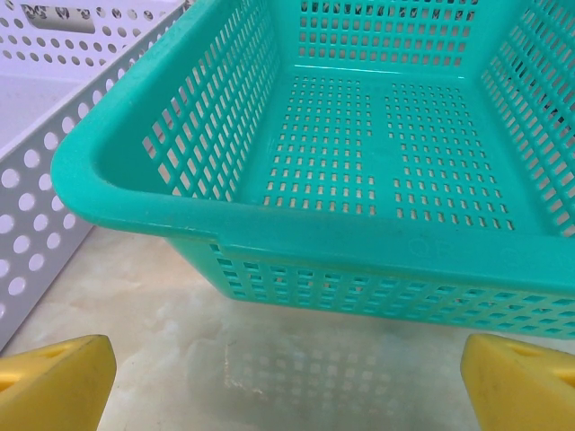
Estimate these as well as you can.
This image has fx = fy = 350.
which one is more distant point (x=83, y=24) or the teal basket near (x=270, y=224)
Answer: point (x=83, y=24)
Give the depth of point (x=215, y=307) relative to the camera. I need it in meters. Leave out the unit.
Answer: 0.19
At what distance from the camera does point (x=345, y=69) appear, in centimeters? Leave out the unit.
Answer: 37
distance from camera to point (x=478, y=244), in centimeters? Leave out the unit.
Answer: 9
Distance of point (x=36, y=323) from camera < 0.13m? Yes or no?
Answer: no
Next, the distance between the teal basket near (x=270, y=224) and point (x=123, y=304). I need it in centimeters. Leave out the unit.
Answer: 14
